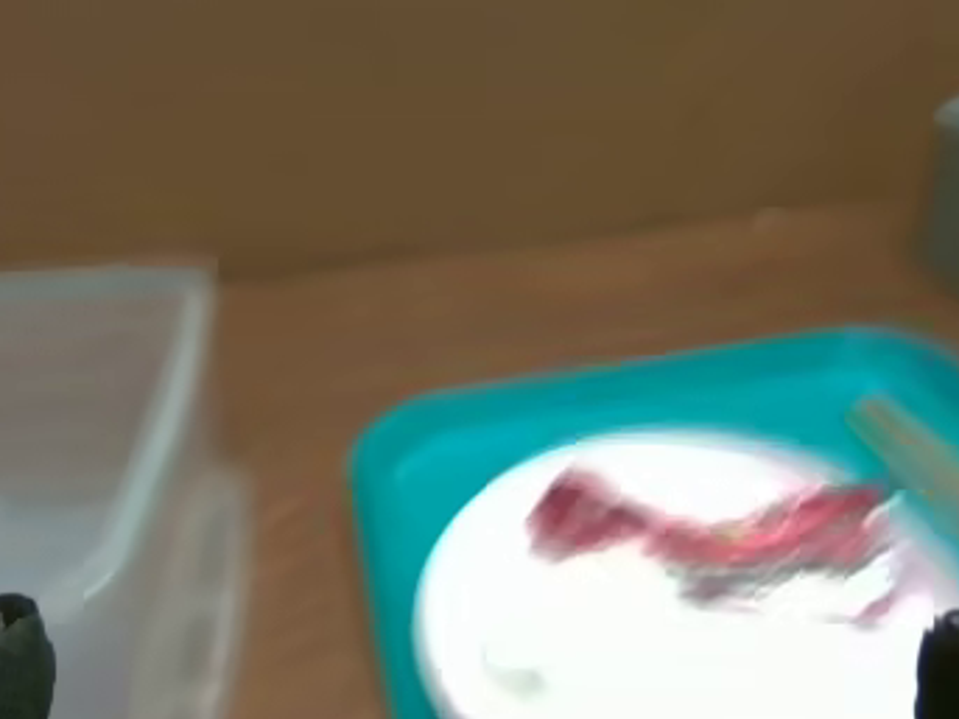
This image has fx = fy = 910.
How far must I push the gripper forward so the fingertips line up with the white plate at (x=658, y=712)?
13.4 cm
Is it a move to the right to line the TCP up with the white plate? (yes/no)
yes
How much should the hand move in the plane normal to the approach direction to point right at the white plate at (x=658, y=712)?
5.4 cm right, 16.6 cm down
